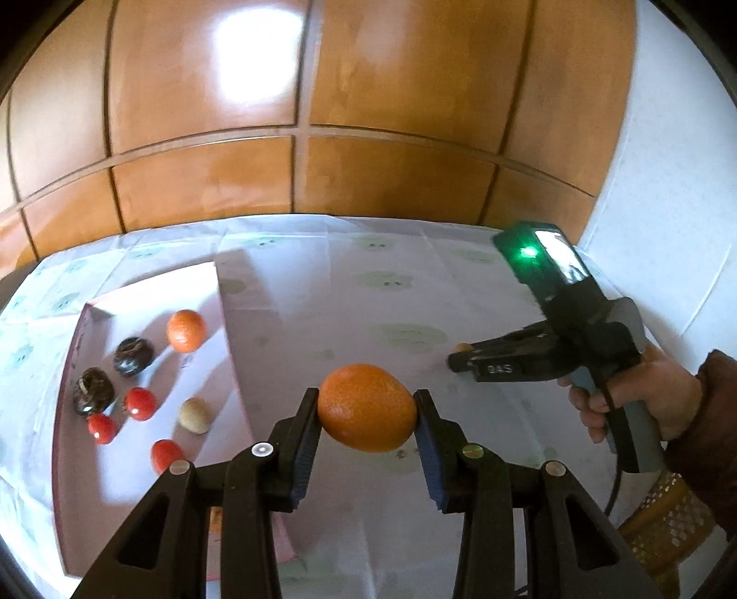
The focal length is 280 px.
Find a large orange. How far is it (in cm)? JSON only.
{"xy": [366, 407], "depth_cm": 9.4}
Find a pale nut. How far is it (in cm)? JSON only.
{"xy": [195, 415], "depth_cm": 16.5}
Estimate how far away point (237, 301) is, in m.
0.288
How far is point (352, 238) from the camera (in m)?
0.419
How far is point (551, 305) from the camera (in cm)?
14.2
